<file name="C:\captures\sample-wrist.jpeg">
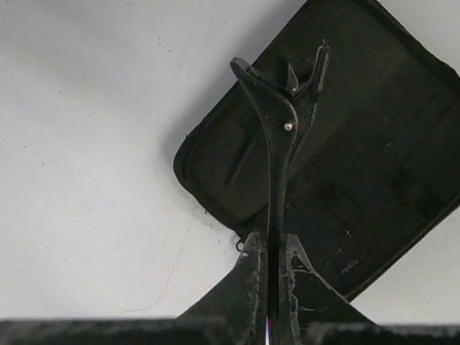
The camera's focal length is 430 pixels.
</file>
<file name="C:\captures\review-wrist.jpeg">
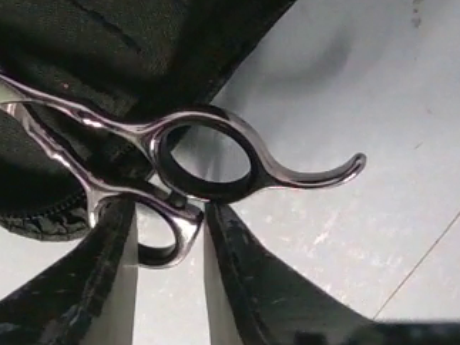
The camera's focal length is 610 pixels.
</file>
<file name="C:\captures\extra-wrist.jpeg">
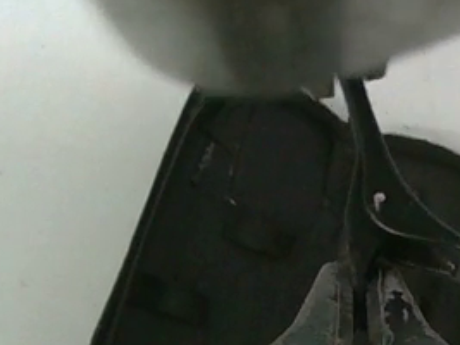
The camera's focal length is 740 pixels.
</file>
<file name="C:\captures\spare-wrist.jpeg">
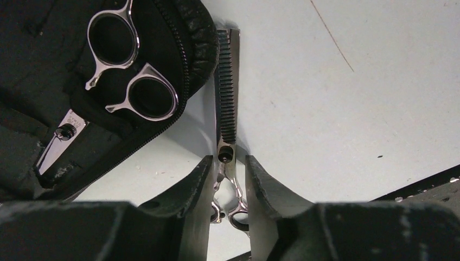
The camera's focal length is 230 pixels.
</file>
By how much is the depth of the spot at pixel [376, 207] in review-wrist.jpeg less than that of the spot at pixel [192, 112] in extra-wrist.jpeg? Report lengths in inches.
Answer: 9.2 inches
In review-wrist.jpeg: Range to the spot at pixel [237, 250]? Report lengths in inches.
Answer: 4.3 inches
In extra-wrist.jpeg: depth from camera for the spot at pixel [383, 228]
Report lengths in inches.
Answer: 5.2 inches
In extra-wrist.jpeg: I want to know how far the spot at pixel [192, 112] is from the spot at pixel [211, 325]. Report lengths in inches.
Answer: 4.2 inches
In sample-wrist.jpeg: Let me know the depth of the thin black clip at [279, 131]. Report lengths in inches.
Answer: 4.4 inches
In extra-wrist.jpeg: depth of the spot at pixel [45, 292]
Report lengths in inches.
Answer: 14.7 inches
